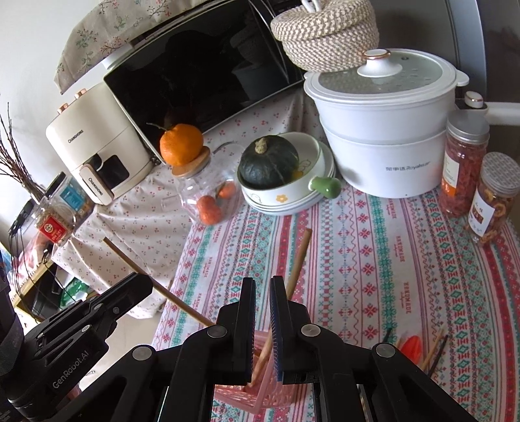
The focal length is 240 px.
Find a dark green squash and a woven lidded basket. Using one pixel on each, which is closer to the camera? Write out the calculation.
Dark green squash: at (268, 162), depth ≈ 36.7 cm
Woven lidded basket: at (325, 32), depth ≈ 23.9 cm
Depths: 23.9 < 36.7
Answer: woven lidded basket
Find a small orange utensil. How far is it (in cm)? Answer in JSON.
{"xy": [413, 346], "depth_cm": 20.0}
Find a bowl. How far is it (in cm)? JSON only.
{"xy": [286, 198], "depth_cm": 36.7}
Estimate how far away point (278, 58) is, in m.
0.45
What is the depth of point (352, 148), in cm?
30.6
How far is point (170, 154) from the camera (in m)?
0.39
